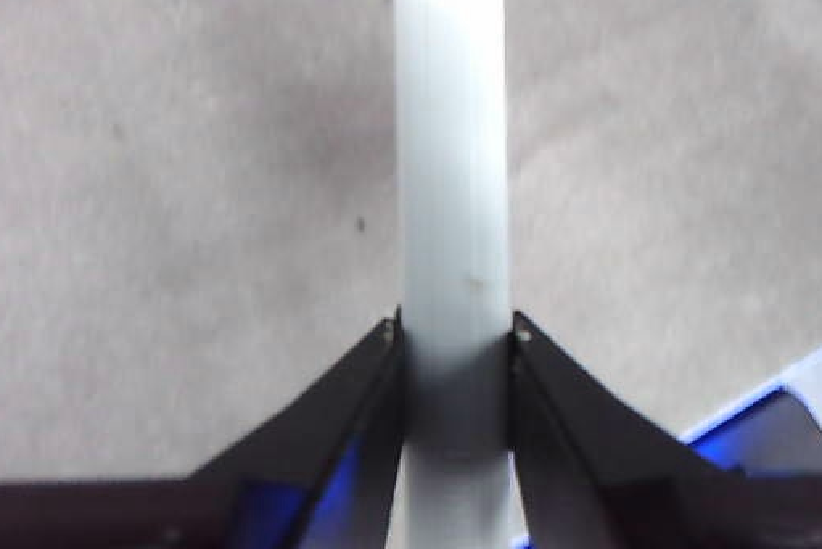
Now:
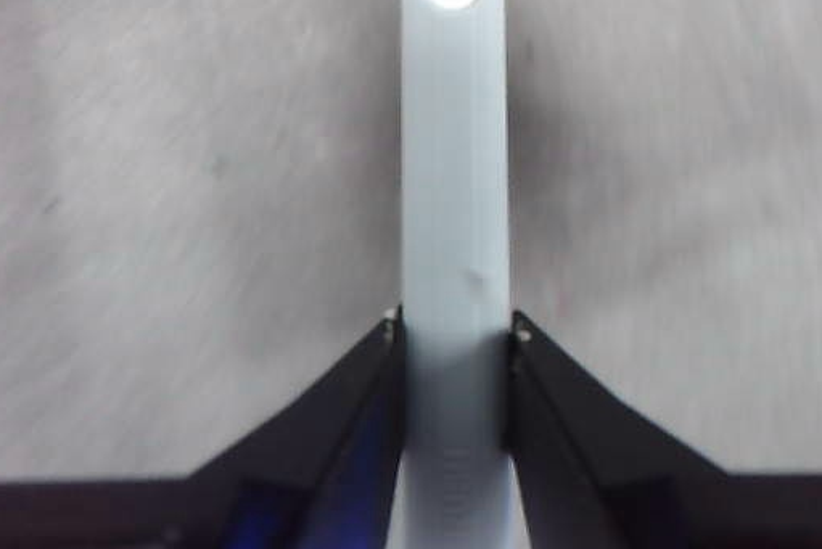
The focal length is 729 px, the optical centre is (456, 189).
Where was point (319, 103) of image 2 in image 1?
[203, 67]
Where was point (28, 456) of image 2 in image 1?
out of view
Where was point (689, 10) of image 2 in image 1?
out of view
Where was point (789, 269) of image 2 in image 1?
[622, 146]
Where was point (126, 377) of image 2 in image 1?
[58, 332]
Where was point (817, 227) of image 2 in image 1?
[640, 109]
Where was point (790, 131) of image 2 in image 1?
[608, 36]
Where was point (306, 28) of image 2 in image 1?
[180, 3]
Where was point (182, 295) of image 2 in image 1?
[100, 251]
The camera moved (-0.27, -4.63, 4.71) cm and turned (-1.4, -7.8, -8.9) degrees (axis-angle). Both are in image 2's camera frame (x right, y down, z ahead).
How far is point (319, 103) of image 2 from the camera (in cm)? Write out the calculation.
Same point in image 1: (203, 67)
Lens distortion: small
Without the rotation = (203, 67) rotated by (1.4, 7.8, 8.9) degrees = (331, 24)
Parallax in y = 24 − 103 = -79 px
Pixels from centre = 24 − 189 = -165 px
Depth = (focal length × move down − pixels from centre × move ahead) / parallax = (729 × (-4.63) − (-165) × 4.71) / (-79) = (-3375.27 − (-777.15)) / (-79) = -2598.12 / (-79) = 32.9 cm
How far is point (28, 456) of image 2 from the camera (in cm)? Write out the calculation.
Same point in image 1: out of view, so can't triangulate
Estimated depth ≈ 29.3 cm
